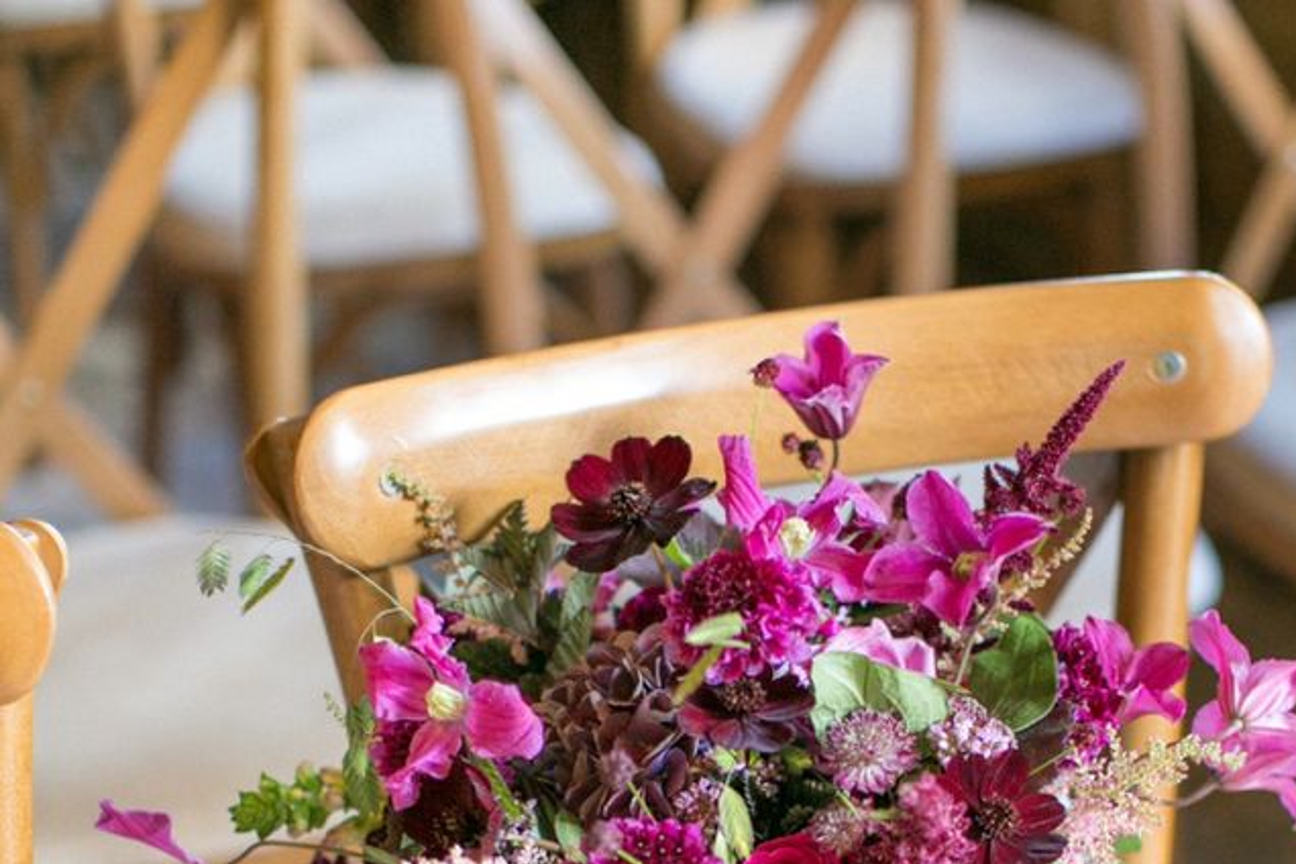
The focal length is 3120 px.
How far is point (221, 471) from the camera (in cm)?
342.4
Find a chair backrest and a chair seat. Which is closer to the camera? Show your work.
Chair backrest: pixel (708, 390), depth ≈ 128.6 cm
Chair seat: pixel (386, 172), depth ≈ 255.1 cm
Depths: 128.6 < 255.1
Answer: chair backrest
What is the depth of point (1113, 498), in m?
1.37
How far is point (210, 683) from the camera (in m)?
1.81
